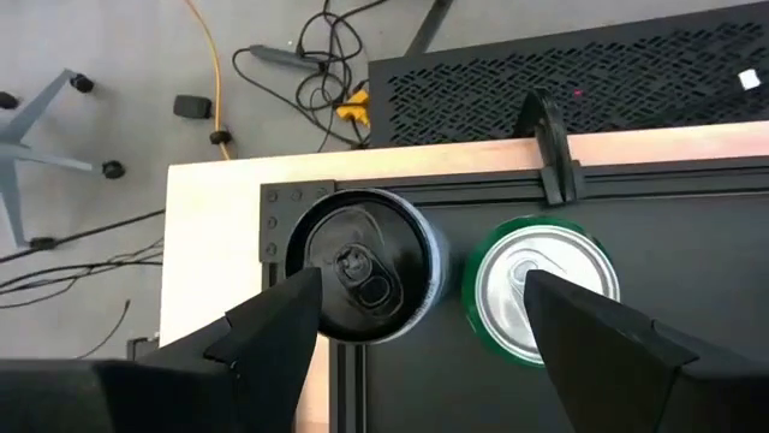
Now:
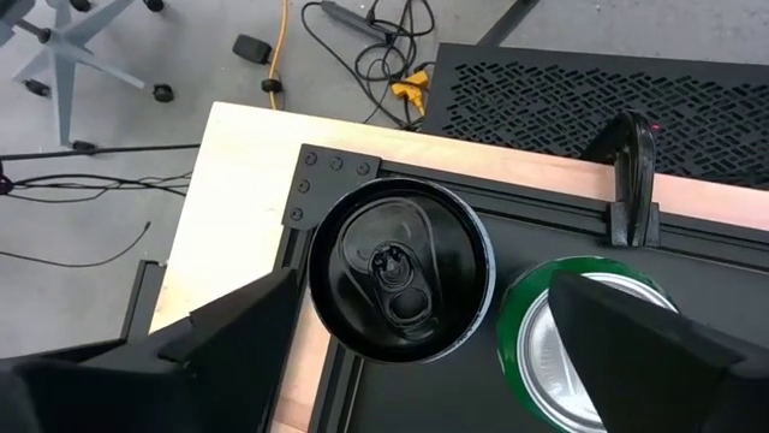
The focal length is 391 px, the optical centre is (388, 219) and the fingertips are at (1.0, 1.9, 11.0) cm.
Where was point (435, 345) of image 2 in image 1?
[403, 317]
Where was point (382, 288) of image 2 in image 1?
[349, 283]
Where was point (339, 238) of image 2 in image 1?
[308, 253]
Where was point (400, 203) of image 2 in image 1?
[349, 211]
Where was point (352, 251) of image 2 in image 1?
[319, 260]
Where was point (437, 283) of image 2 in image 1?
[392, 268]
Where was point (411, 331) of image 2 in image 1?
[381, 311]
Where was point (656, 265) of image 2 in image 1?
[587, 212]
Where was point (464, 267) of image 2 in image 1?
[411, 250]
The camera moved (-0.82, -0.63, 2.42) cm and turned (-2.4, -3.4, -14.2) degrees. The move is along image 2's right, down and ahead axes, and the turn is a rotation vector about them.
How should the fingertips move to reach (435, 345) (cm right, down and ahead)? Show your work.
Same point in image 1: (403, 317)
Lens distortion: small
Corrected for the turn = (403, 317) rotated by (2.4, 3.4, 14.2) degrees = (403, 304)
Parallax in y = 304 - 345 = -41 px
Pixels from centre = 304 - 219 = 85 px
Depth = (focal length × move down - pixels from centre × move ahead) / parallax = (391 × (-0.63) - 85 × 2.42) / (-41) = (-246.33 - 205.7) / (-41) = -452.03 / (-41) = 11.0 cm
Right of the camera = (x - centre x) × depth / focal length = (435 - 388) × 11.0 / 391 = 1.3 cm
Down from the camera = (y - centre y) × depth / focal length = (345 - 219) × 11.0 / 391 = 3.5 cm
Offset = (right, down, depth) - fingertips = (1.3, 3.5, 11.0) - (1.0, 1.9, 11.0) = (0.3, 1.6, 0.0) cm
Between the fingers? maybe
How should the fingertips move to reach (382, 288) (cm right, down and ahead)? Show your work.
Same point in image 1: (349, 283)
Lens distortion: small
Corrected for the turn = (349, 283) rotated by (2.4, 3.4, 14.2) degrees = (360, 258)
Parallax in y = 258 - 288 = -30 px
Pixels from centre = 258 - 219 = 39 px
Depth = (focal length × move down - pixels from centre × move ahead) / parallax = (391 × (-0.63) - 39 × 2.42) / (-30) = (-246.33 - 94.38) / (-30) = -340.71 / (-30) = 11.4 cm
Right of the camera = (x - centre x) × depth / focal length = (382 - 388) × 11.4 / 391 = -0.2 cm
Down from the camera = (y - centre y) × depth / focal length = (288 - 219) × 11.4 / 391 = 2.0 cm
Offset = (right, down, depth) - fingertips = (-0.2, 2.0, 11.4) - (1.0, 1.9, 11.0) = (-1.2, 0.1, 0.4) cm
Between the fingers? yes
